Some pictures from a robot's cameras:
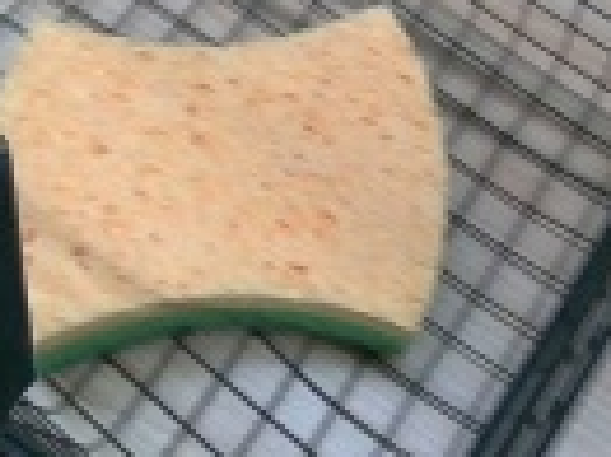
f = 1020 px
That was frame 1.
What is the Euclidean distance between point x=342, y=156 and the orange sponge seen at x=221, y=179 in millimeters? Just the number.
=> 26
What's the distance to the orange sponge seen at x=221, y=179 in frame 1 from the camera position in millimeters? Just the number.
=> 217
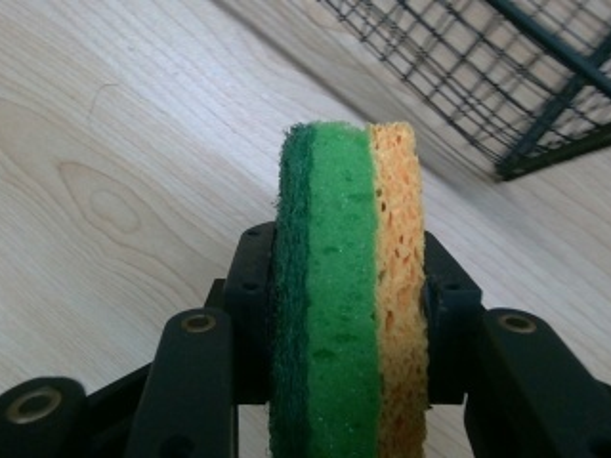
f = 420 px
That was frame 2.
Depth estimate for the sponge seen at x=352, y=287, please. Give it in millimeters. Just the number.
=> 73
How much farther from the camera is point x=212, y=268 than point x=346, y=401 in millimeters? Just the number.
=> 110
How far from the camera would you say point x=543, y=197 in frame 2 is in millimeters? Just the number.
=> 178
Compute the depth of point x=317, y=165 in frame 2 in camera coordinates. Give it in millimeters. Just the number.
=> 78
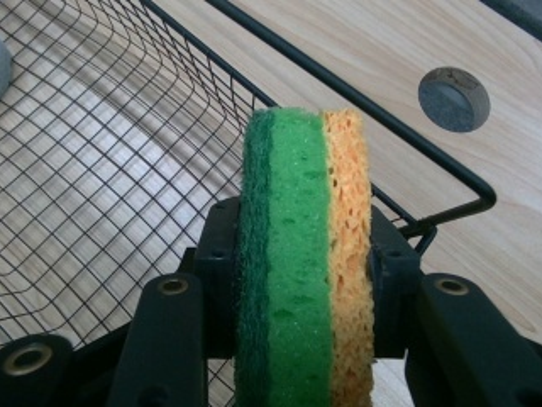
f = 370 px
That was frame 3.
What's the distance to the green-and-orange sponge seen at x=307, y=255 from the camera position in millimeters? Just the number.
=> 73
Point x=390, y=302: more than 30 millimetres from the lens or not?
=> Yes
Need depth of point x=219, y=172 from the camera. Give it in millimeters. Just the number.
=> 216
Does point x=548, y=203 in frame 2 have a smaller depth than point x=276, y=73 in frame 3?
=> Yes
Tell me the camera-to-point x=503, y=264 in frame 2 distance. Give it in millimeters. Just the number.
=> 176
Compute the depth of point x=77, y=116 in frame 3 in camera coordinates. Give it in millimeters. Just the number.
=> 217
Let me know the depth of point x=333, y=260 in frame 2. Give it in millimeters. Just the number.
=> 73
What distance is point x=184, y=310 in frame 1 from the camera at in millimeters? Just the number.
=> 213
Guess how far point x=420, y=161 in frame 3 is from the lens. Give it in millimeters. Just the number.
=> 232
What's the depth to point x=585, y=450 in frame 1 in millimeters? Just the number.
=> 224
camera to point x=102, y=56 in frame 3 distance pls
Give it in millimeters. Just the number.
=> 229
